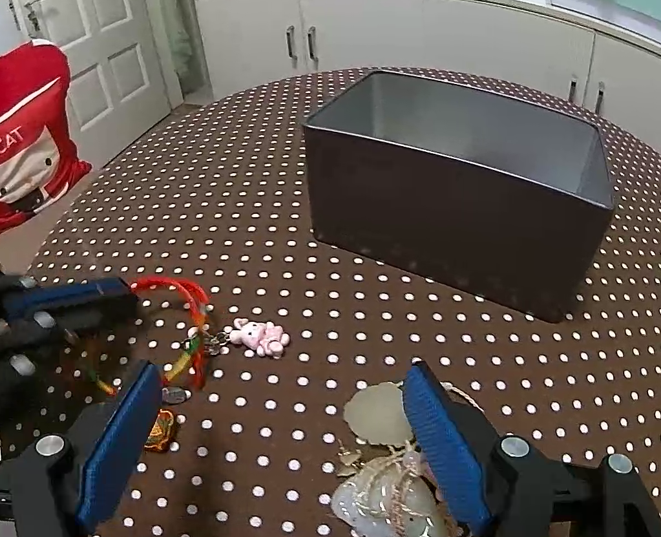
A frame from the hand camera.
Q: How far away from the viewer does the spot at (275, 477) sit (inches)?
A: 5.0 in
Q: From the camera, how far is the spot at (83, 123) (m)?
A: 1.501 m
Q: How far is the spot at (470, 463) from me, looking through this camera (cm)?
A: 7.3 cm
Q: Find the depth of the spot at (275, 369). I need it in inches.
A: 6.3 in
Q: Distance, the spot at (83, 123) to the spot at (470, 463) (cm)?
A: 197.5 cm
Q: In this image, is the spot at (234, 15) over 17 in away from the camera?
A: yep
